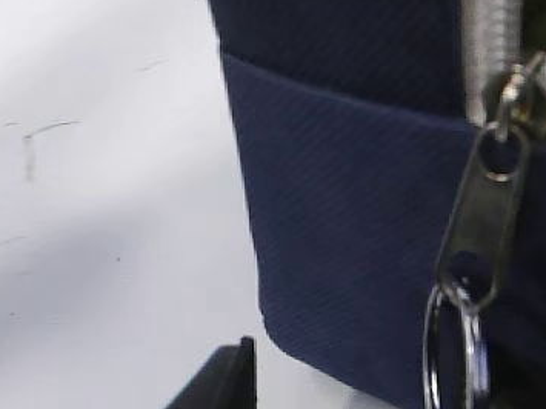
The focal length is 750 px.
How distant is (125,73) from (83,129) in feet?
0.13

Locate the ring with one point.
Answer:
(457, 383)

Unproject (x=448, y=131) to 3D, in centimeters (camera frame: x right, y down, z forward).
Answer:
(2.3, -0.9, 9.6)

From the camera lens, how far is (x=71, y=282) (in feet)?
0.79

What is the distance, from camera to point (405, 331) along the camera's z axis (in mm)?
132

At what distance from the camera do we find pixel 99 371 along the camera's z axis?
0.22 metres

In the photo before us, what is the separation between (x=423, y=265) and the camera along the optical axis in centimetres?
11.5

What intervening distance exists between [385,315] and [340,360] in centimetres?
3.0

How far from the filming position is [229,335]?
0.21 metres

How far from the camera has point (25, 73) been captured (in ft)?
1.14

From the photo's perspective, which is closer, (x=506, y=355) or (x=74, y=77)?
(x=506, y=355)

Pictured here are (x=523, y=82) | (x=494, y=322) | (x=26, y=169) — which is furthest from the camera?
(x=26, y=169)

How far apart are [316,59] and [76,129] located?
21.6 cm

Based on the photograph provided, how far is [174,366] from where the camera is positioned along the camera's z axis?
20.9 cm

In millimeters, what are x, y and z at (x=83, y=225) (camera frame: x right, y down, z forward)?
(-62, 7, 260)

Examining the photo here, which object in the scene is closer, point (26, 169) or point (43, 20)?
point (26, 169)

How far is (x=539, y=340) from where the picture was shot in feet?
0.36

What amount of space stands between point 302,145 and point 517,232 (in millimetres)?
36
